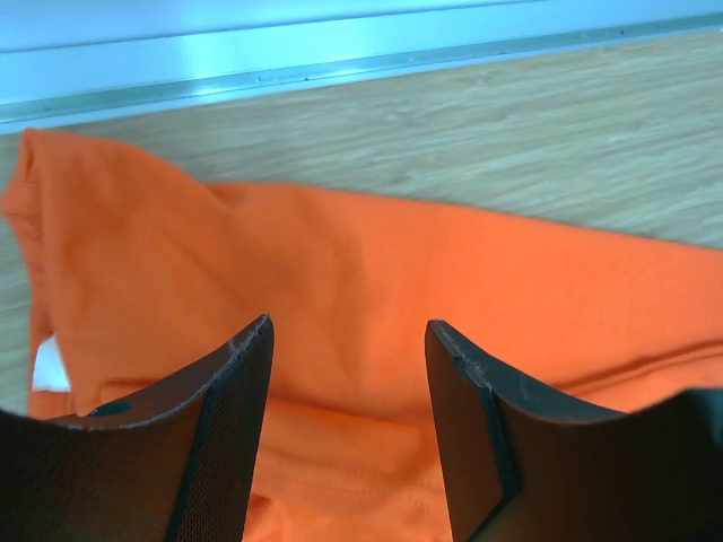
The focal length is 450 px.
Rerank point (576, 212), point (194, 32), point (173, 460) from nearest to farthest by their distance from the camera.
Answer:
point (173, 460)
point (194, 32)
point (576, 212)

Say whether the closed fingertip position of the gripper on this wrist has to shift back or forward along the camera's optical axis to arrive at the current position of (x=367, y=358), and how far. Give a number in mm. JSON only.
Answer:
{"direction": "forward", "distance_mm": 68}

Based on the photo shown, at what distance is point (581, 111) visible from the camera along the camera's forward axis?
0.852 feet

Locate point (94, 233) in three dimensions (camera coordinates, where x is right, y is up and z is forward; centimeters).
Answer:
(-11.1, 1.7, 18.2)

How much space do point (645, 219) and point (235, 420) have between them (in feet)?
0.905

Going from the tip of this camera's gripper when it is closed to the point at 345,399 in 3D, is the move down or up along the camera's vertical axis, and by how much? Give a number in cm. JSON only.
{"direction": "down", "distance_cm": 4.2}

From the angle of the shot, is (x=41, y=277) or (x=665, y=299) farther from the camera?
(x=665, y=299)

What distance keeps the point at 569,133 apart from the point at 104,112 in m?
0.241

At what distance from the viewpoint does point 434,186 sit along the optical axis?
0.230 meters

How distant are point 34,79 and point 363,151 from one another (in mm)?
142

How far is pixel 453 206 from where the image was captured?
0.765 feet

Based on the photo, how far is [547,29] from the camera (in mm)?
255

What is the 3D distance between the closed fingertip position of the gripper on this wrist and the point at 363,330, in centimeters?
6.8

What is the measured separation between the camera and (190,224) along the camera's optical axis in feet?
0.631

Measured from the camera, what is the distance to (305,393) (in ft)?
0.682

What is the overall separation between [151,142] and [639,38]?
0.960 ft

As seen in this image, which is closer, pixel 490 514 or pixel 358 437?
pixel 490 514

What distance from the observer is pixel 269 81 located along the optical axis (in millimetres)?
211

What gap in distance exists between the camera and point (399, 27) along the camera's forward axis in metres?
0.228

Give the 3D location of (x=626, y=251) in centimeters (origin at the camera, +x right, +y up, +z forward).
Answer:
(16.1, 1.4, 26.8)

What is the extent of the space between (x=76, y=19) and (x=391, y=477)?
24.6 cm

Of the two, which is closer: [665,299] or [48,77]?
[48,77]

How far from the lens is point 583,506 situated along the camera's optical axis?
56mm

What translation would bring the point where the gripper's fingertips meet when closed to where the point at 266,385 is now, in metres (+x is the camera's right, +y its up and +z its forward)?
(-0.027, -0.017, -0.011)

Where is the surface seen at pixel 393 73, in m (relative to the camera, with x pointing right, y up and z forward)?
(0.016, 0.102, 0.226)

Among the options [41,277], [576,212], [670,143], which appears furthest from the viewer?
[670,143]

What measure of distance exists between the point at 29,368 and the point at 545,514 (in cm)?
19.6
